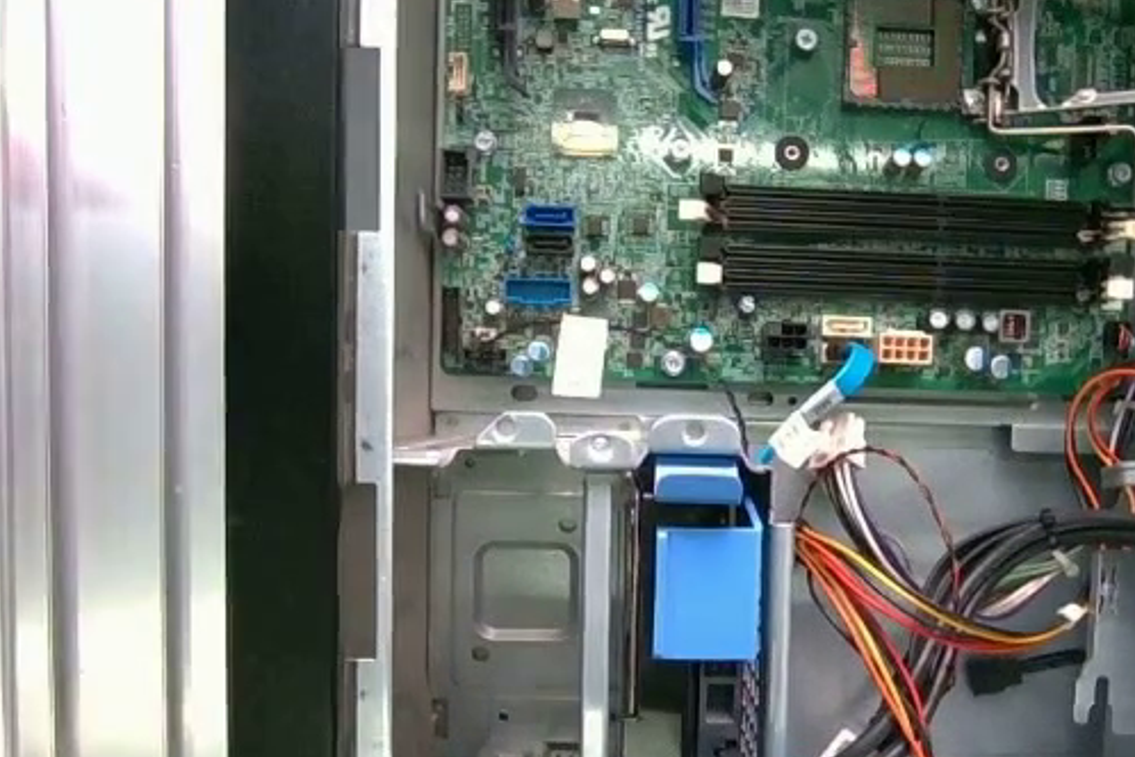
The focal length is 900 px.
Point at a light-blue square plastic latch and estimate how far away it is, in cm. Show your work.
Position in the image: (709, 564)
Edge pixels: (705, 659), (710, 527)
Size in the image = √((710 − 705)² + (659 − 527)²) = 132 px
Actual size ≈ 2.6 cm
Distance from the camera = focal length × actual size ÷ size in the image = 900 × 2.6 ÷ 132 = 17.7 cm
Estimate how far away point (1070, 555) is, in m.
0.316
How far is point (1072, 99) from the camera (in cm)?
30.5
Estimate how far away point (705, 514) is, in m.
0.176
